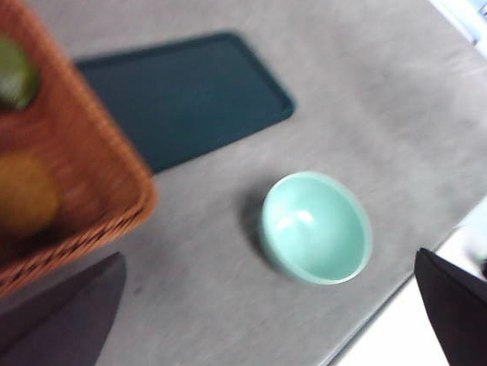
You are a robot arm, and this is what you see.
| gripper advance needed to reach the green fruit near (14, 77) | 10 in. |
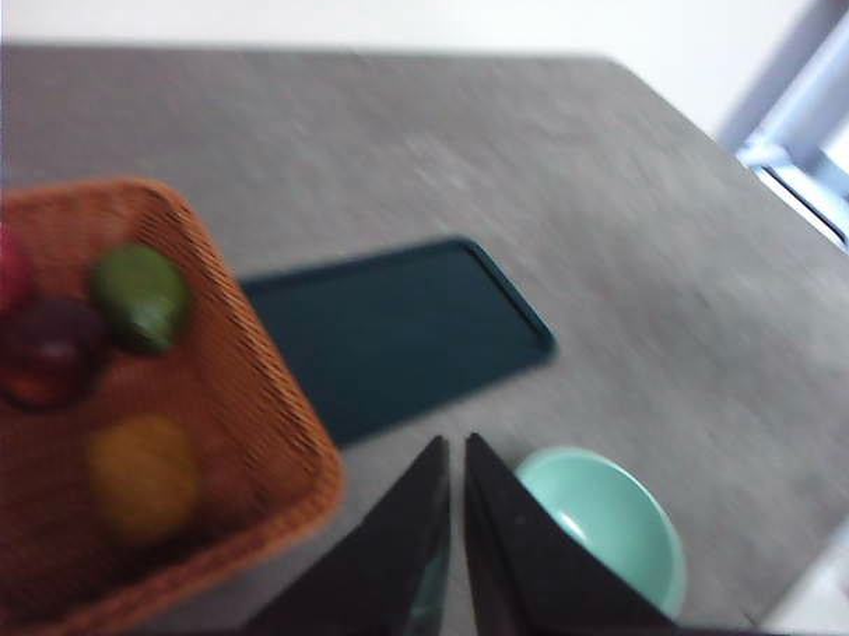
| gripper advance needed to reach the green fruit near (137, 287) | 11 in. |
